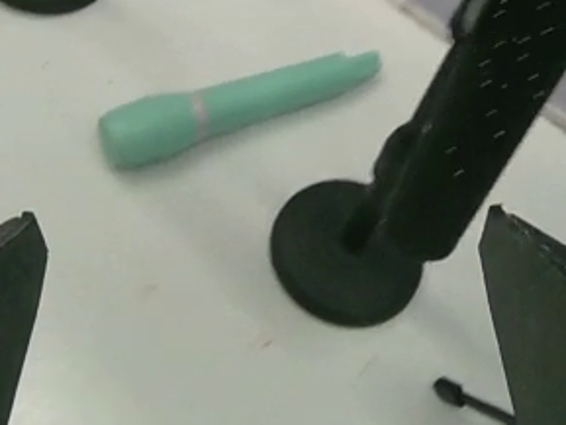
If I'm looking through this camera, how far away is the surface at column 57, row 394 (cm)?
47.1 centimetres
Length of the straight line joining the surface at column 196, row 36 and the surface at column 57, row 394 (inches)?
11.8 inches
